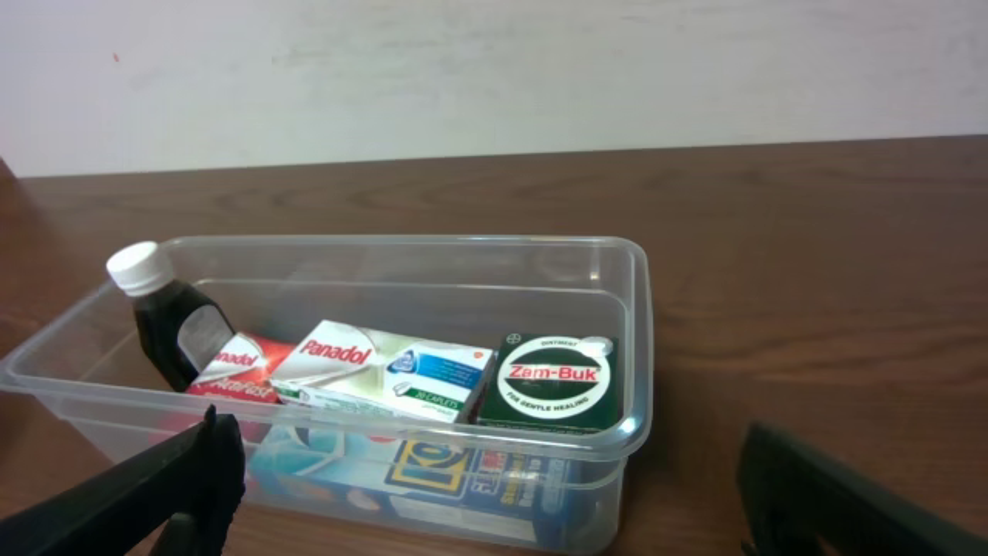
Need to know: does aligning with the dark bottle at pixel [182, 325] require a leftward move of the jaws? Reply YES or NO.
YES
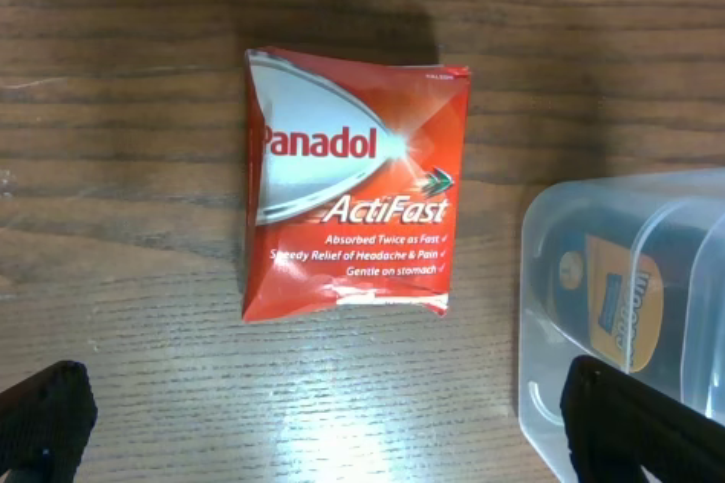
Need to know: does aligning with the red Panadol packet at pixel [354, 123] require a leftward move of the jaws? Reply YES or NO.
NO
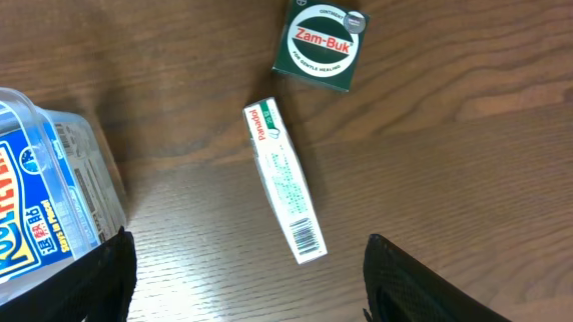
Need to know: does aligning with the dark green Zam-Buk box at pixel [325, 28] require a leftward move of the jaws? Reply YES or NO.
NO
